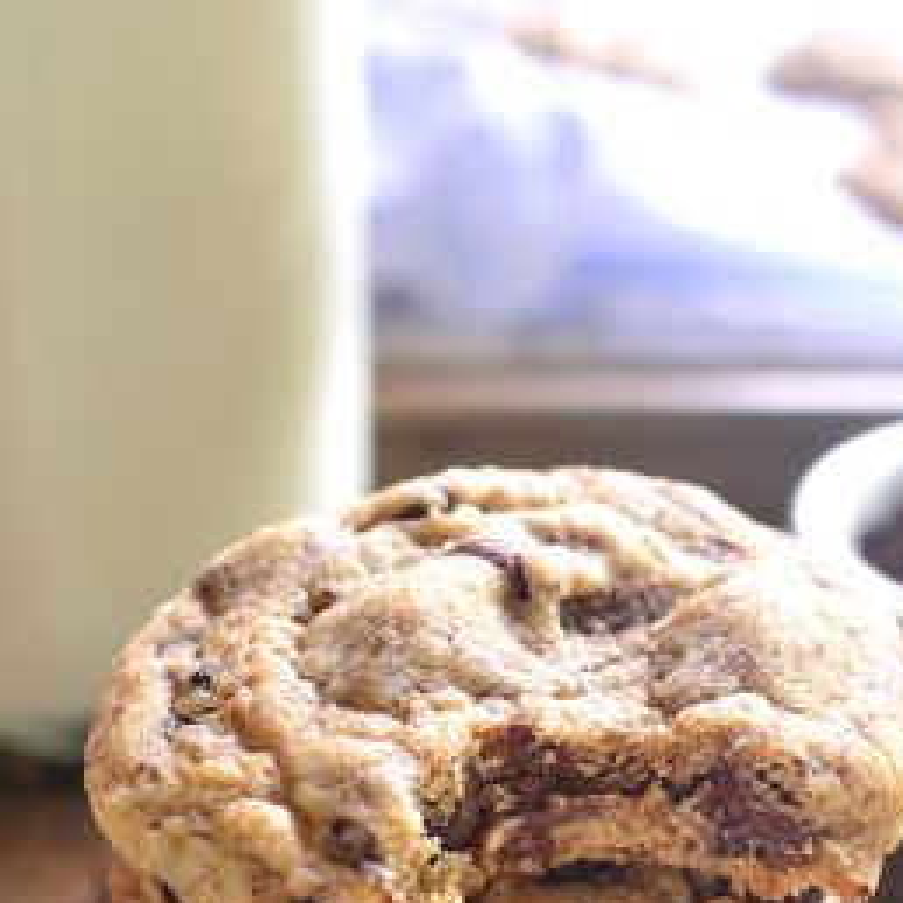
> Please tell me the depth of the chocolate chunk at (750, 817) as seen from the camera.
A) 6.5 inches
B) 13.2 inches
B
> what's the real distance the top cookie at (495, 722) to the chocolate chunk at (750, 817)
1.0 inches.
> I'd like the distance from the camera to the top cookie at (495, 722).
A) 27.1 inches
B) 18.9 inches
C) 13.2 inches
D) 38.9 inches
C
